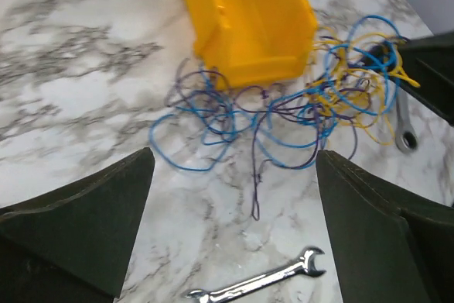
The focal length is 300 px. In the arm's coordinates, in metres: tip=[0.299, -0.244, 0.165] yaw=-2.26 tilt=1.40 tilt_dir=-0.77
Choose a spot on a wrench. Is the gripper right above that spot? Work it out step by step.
Wrench: at (303, 264)
Where the gripper would land: (173, 215)
Offset right in the picture ≈ 0.133 m
Offset up in the picture ≈ -0.036 m
Picture right, in the arm's axes = (cos(yaw), sin(yaw)) = (cos(-2.26), sin(-2.26)) = (-0.636, -0.772)
Picture up, in the arm's axes = (-sin(yaw), cos(yaw)) = (0.772, -0.636)
Move = offset right × picture right + offset up × picture up = 0.133 × (-0.636, -0.772) + (-0.036) × (0.772, -0.636) = (-0.112, -0.080) m
Goal = tip + move = (0.299, -0.244) + (-0.112, -0.080) = (0.187, -0.324) m
Distance to move = √((-0.112)² + (-0.080)²) = 0.138 m
Lined up (within 0.02 m)? 0.138 ≥ 0.02, so no
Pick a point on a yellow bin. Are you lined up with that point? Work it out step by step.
Yellow bin: at (253, 18)
Where the gripper would land: (173, 215)
Offset right in the picture ≈ 0.070 m
Offset up in the picture ≈ 0.255 m
Picture right, in the arm's axes = (cos(yaw), sin(yaw)) = (cos(-2.26), sin(-2.26)) = (-0.636, -0.772)
Picture up, in the arm's axes = (-sin(yaw), cos(yaw)) = (0.772, -0.636)
Move = offset right × picture right + offset up × picture up = 0.070 × (-0.636, -0.772) + 0.255 × (0.772, -0.636) = (0.152, -0.216) m
Goal = tip + move = (0.299, -0.244) + (0.152, -0.216) = (0.451, -0.460) m
Distance to move = √(0.152² + (-0.216)²) = 0.264 m
Lined up (within 0.02 m)? 0.264 ≥ 0.02, so no
